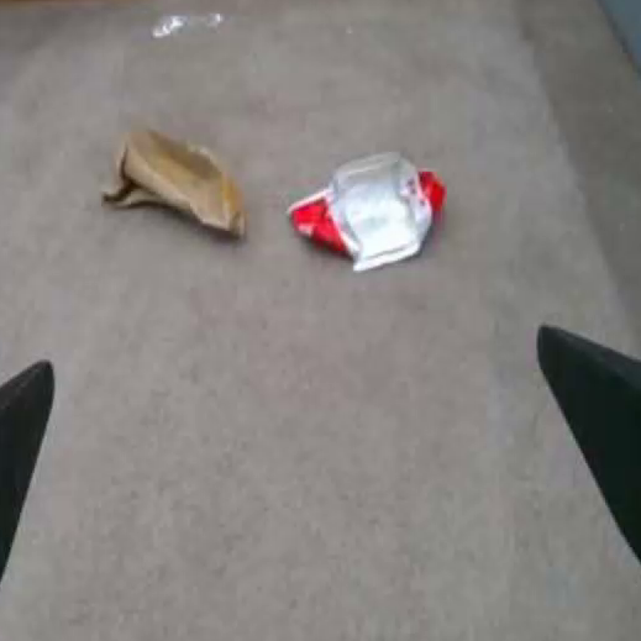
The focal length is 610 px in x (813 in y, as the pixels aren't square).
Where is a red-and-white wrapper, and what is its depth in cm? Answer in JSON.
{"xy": [374, 209], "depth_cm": 60.7}
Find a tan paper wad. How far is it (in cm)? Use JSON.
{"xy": [177, 183], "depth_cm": 65.5}
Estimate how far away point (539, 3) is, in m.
0.976
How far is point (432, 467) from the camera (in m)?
0.443
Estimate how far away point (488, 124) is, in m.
0.748
